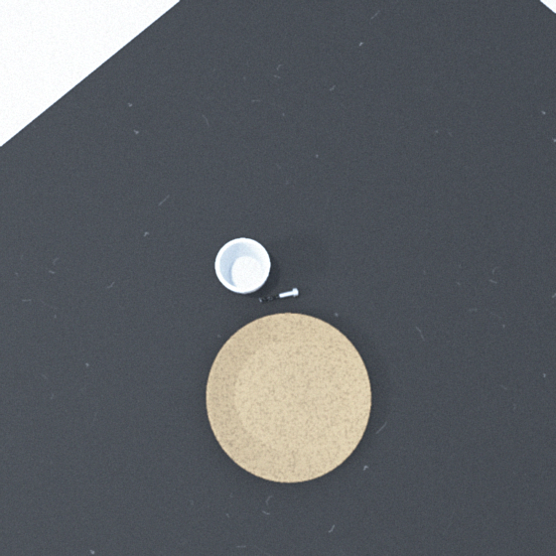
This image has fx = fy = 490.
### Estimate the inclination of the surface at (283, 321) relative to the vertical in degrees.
63°

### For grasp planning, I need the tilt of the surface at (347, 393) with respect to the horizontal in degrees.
24°

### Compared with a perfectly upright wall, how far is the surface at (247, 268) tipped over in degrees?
90°

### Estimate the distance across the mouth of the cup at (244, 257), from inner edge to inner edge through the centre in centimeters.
4.3 cm

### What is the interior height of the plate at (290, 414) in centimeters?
1.1 cm

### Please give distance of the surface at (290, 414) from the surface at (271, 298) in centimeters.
11.0 cm

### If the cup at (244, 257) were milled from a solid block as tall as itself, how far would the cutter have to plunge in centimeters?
3.9 cm

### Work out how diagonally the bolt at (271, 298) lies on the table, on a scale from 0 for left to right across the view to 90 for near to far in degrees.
13°

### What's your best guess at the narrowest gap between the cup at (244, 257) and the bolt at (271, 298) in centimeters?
0.9 cm

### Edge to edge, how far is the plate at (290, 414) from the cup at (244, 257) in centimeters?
2.6 cm

